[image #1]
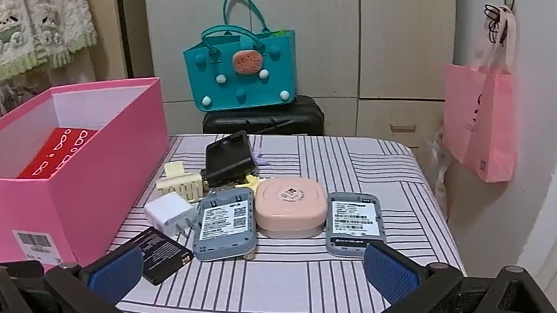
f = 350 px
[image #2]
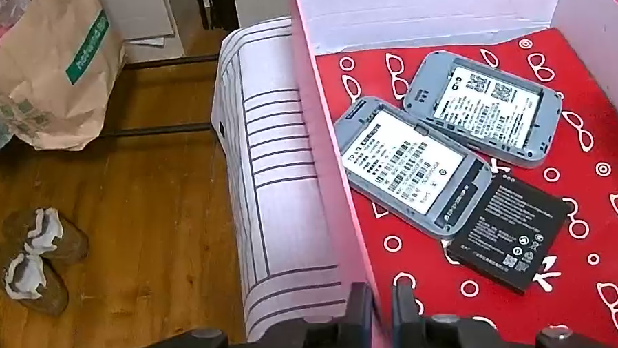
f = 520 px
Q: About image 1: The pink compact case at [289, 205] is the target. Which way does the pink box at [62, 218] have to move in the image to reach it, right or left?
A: right
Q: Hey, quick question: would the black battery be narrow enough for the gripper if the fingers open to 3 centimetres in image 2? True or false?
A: False
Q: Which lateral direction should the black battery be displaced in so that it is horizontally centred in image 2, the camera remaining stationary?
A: left
